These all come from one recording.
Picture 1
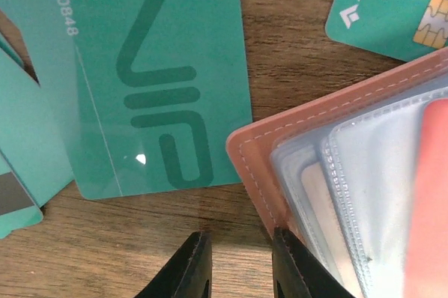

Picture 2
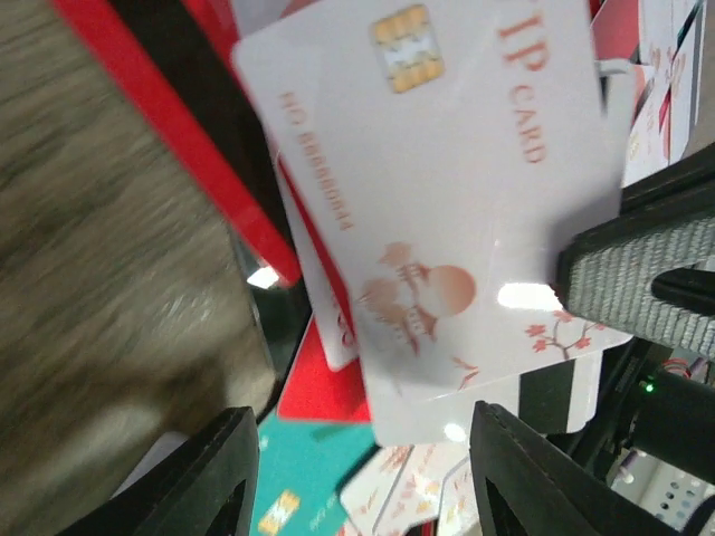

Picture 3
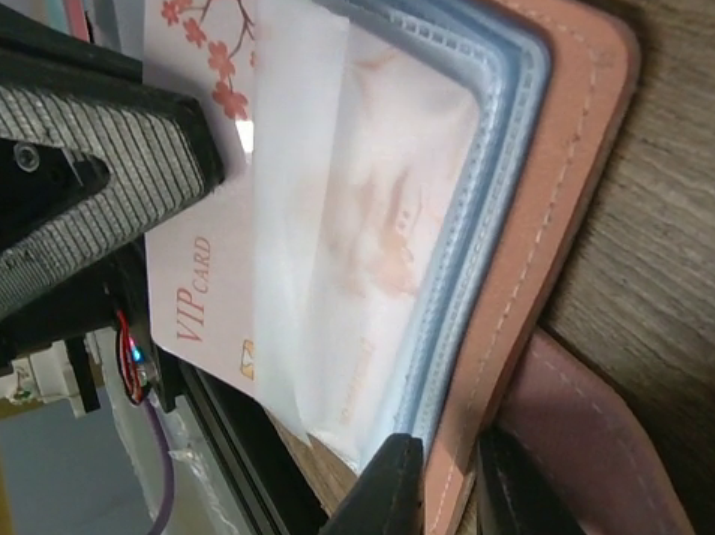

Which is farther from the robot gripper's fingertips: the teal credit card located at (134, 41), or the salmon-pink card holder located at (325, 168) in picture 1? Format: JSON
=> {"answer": "teal credit card"}
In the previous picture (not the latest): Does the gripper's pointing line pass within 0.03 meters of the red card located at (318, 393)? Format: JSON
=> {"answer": true}
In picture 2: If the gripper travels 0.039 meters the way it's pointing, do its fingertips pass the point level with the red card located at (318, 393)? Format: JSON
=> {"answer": true}
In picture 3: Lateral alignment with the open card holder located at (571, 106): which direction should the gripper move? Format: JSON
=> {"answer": "right"}
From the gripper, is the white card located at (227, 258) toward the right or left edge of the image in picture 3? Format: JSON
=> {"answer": "left"}
